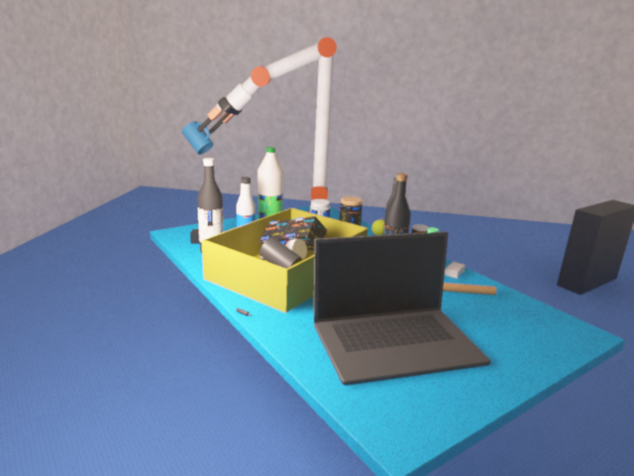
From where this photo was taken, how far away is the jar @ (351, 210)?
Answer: 1.76 metres.
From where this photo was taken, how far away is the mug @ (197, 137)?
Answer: 1.73 metres.
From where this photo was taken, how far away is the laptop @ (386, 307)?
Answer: 1.18 metres.
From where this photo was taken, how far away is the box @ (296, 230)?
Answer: 1.43 metres.
